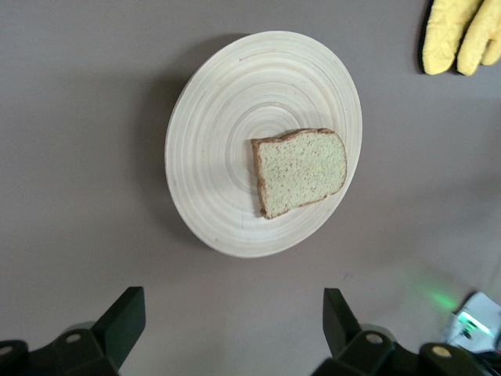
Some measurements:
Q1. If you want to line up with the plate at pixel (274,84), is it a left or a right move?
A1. right

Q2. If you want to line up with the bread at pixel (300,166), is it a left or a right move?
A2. right

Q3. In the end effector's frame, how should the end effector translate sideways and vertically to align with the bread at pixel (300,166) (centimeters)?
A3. right 7.8, then up 7.4

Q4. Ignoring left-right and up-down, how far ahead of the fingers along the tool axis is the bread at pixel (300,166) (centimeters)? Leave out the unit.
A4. 28.1

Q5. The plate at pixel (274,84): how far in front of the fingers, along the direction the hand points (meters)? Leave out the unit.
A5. 0.245

